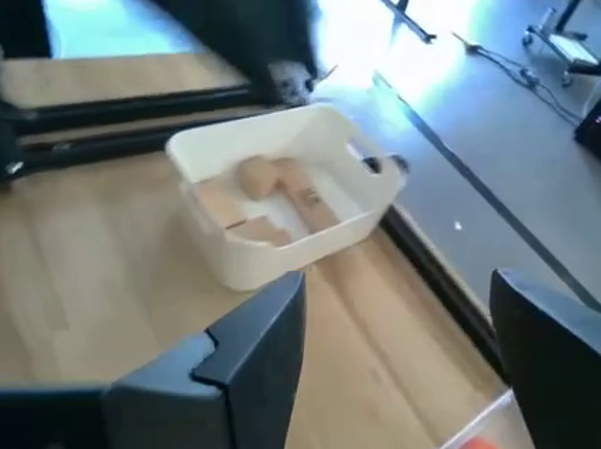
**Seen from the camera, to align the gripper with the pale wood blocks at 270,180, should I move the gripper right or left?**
left

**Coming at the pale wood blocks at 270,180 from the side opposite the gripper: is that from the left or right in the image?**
left

